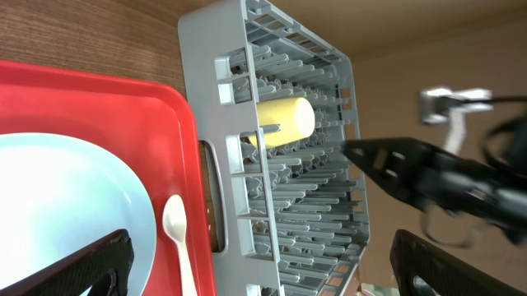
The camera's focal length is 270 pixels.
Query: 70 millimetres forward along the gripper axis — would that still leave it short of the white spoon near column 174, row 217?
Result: Yes
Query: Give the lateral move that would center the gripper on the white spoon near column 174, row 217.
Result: It comes to 10.1 centimetres left.
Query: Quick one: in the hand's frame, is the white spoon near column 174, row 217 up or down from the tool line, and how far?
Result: Move the gripper 13.1 centimetres down.
